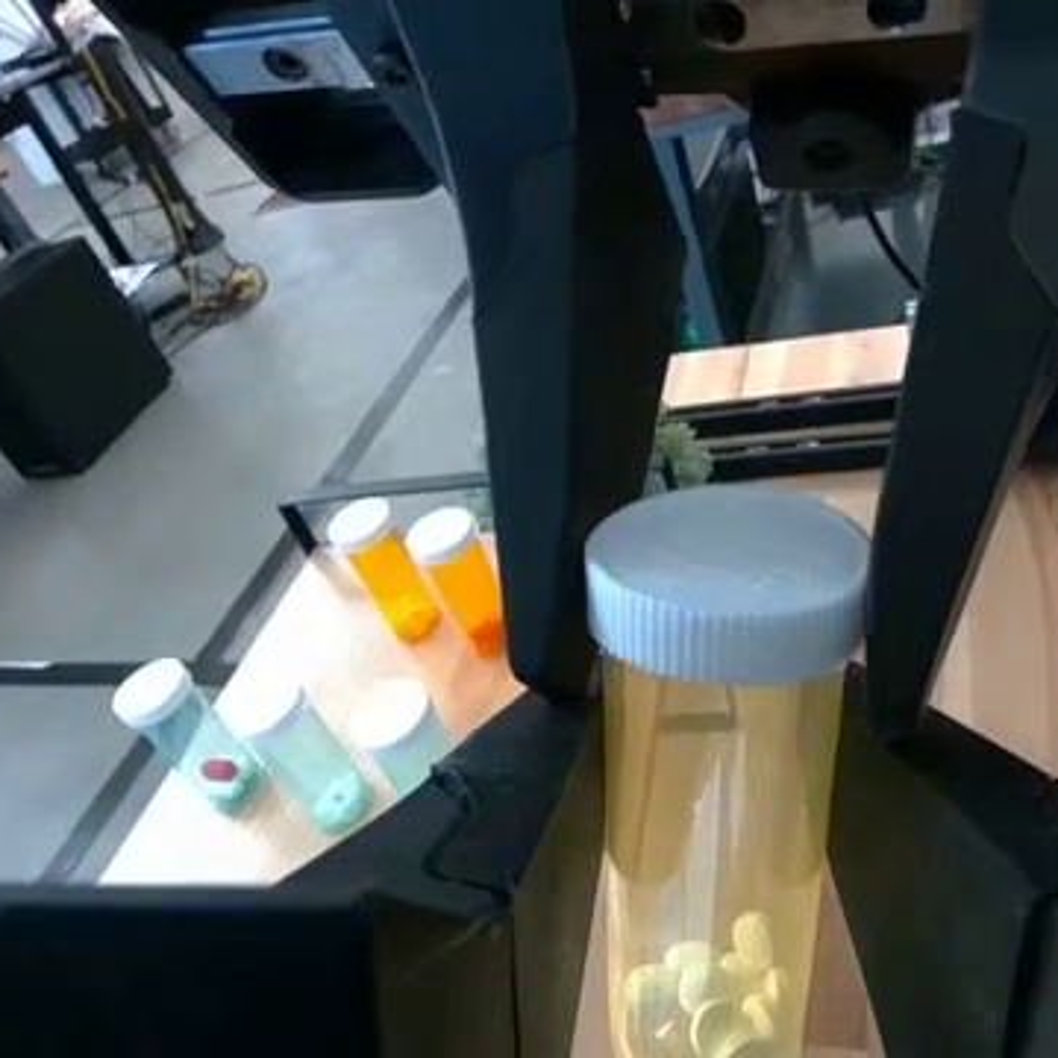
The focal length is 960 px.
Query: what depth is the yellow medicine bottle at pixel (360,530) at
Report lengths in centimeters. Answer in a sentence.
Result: The camera sees the yellow medicine bottle at pixel (360,530) at a depth of 38.3 cm.
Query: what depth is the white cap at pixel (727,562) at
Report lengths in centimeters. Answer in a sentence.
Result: The camera sees the white cap at pixel (727,562) at a depth of 8.9 cm.
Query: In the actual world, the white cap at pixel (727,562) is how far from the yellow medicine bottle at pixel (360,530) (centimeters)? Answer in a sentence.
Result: The vector from the white cap at pixel (727,562) to the yellow medicine bottle at pixel (360,530) has a length of 31.8 cm.
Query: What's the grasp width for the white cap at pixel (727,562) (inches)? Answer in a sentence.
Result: A gripper closing on the white cap at pixel (727,562) needs an opening of about 1.0 in.
